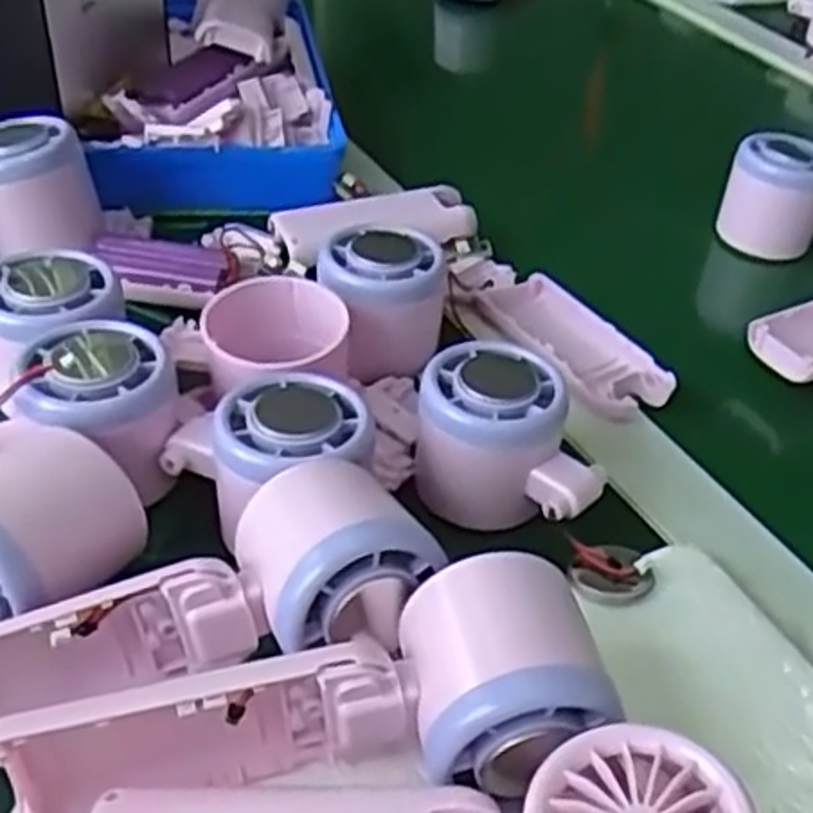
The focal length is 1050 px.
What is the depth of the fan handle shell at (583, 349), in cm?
49.5
